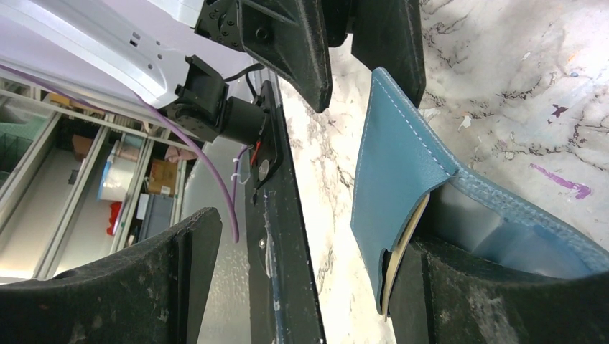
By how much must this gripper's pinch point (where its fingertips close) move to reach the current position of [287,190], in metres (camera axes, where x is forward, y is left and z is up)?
(0.217, 0.017, -0.001)

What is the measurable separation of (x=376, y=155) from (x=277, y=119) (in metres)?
0.350

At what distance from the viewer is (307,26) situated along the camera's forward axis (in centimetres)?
11.6

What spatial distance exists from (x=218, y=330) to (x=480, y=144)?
1.355 ft

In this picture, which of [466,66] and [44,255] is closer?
[466,66]

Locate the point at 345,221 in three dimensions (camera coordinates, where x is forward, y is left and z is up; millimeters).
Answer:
(259, -33, -40)

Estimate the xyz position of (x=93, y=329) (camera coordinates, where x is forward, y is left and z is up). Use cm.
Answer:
(6.2, 4.3, -3.1)

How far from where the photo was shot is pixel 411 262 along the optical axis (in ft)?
0.307

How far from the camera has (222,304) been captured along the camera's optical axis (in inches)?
17.41

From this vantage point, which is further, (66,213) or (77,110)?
(77,110)

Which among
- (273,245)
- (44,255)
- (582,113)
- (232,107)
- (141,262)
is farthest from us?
(44,255)

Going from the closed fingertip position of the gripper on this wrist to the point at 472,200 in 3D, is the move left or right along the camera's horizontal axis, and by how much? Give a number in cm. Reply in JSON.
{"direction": "right", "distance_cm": 5.1}

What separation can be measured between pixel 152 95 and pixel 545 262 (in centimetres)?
40.3

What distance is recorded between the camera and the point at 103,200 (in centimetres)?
234.7

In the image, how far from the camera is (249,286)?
0.380 metres

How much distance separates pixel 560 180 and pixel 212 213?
6.08 inches

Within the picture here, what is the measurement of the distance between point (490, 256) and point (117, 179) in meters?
2.680

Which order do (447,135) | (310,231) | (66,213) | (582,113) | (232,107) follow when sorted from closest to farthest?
1. (582,113)
2. (447,135)
3. (310,231)
4. (232,107)
5. (66,213)

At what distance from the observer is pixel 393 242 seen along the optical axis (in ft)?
0.358

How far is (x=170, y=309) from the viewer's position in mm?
95

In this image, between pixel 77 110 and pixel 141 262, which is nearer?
pixel 141 262

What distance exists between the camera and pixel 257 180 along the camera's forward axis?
43.4cm

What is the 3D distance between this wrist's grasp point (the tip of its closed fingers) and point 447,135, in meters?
0.112

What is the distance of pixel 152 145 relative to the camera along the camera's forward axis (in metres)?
2.589

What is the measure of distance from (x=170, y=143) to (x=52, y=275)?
119.6cm

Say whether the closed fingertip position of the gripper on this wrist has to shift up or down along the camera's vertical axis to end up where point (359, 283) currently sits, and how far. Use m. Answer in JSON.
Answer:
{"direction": "down", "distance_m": 0.061}

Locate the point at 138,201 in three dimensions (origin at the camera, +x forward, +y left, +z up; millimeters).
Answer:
(2284, 1238, -201)
